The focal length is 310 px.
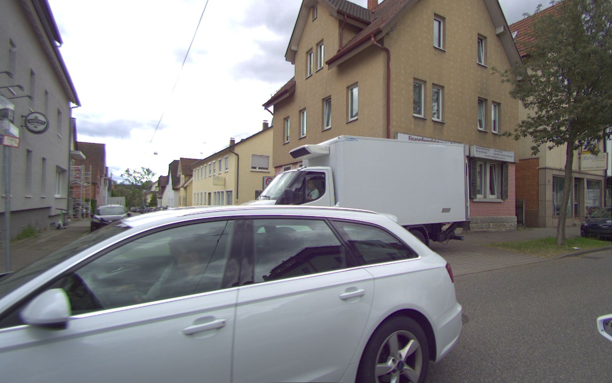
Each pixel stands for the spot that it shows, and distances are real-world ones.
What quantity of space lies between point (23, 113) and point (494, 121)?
20.5 m

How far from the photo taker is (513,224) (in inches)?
654

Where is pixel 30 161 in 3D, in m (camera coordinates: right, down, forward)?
(-11.75, -1.34, 13.28)

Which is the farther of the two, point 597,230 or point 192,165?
point 192,165

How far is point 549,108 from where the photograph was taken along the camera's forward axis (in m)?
10.0

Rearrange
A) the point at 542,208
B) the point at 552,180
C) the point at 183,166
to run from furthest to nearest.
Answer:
1. the point at 183,166
2. the point at 552,180
3. the point at 542,208

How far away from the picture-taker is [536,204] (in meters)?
18.3

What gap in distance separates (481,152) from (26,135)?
1945 centimetres

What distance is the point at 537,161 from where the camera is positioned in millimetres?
17982

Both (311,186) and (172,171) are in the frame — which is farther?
(172,171)

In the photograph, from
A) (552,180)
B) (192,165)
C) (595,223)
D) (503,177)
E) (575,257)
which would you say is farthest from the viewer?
(192,165)

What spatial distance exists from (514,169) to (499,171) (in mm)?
4755

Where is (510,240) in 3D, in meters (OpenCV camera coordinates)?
(7.42, 1.64, 11.50)

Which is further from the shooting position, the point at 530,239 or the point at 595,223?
the point at 595,223

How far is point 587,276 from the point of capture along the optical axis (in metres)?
6.44

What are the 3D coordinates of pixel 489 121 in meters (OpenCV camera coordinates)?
(8.94, -3.43, 15.51)

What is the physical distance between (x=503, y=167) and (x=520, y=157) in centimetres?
447

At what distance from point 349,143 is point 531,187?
54.2ft

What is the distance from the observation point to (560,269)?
714 cm

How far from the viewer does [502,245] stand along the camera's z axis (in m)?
10.1

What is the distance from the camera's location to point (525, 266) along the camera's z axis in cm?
735

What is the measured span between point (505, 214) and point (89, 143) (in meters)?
72.7

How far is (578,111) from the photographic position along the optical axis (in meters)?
9.82
